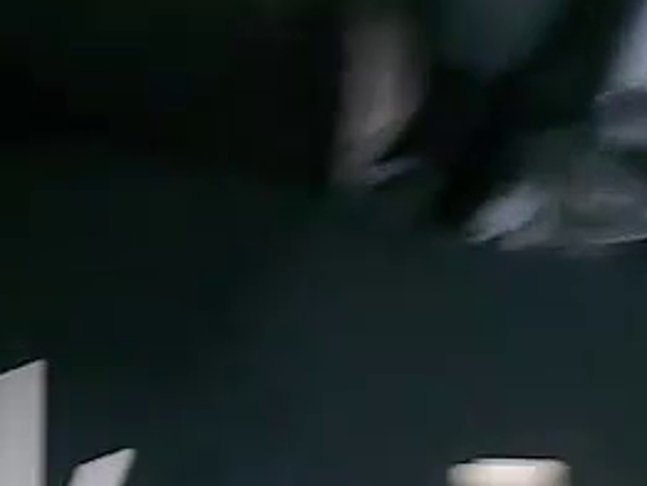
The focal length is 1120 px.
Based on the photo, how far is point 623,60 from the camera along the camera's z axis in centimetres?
174.8

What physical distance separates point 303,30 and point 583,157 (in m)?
1.23

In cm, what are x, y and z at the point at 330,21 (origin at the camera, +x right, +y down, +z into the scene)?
(0.2, -9.9, 52.4)

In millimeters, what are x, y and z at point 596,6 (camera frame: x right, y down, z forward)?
(376, -328, 1694)

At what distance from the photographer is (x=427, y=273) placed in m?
0.47

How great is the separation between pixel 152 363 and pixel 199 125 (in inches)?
6.61

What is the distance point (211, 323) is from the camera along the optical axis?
1.403 ft

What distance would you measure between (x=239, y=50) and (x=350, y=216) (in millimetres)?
95

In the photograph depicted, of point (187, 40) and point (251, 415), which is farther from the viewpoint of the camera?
point (187, 40)

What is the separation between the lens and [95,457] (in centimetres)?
37.2

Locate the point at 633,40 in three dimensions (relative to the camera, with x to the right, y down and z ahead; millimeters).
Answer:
(434, -283, 1722)

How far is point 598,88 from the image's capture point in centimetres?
179.4

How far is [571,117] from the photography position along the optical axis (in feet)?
5.75

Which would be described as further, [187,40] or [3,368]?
[187,40]

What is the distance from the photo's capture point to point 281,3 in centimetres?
50.5

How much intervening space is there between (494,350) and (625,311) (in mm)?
67

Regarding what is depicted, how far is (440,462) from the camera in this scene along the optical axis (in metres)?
0.41

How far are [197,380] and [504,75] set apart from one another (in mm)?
486

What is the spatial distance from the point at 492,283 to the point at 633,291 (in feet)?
0.20

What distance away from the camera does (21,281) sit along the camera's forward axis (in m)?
0.42
